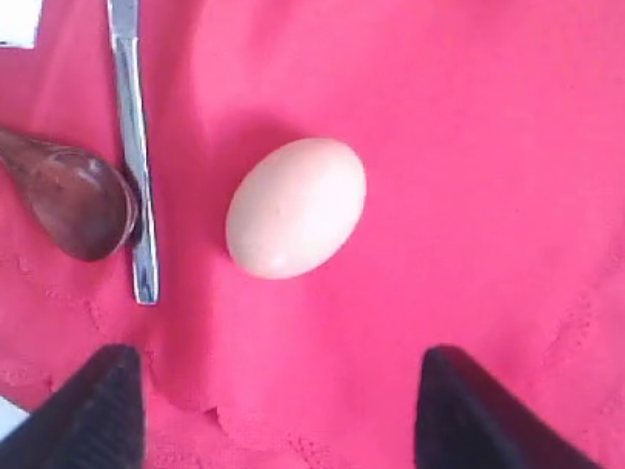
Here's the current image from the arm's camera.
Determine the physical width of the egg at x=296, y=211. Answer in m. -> Approx. 0.057m
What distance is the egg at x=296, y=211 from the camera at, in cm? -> Approx. 25.5cm
